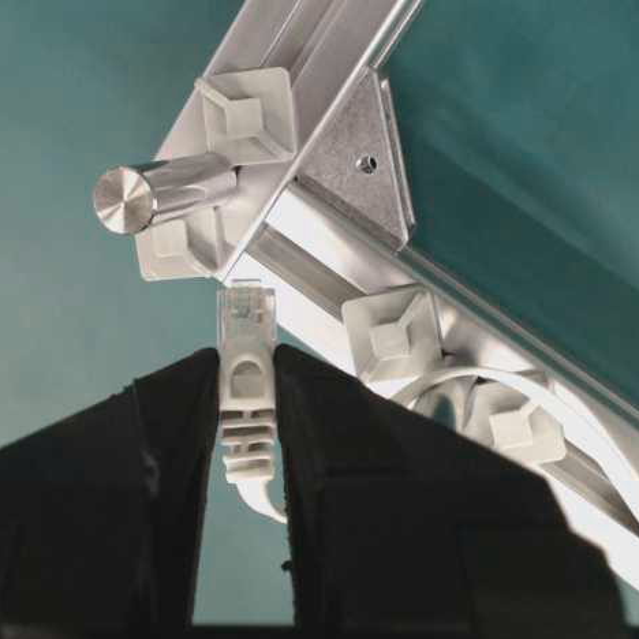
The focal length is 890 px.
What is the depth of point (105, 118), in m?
0.24
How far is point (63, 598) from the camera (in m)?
0.07
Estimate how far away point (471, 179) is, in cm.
21.4
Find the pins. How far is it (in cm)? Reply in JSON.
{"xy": [396, 336], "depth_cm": 19.1}
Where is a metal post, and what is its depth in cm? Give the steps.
Pixel: (163, 191)
Edges: (163, 161), (173, 220)
Span in pixels = √((173 − 163)² + (220 − 161)²) = 60 px
Real span ≈ 1.1 cm
Depth = focal length × real span ÷ span in pixels = 890 × 1.1 ÷ 60 = 16.3 cm
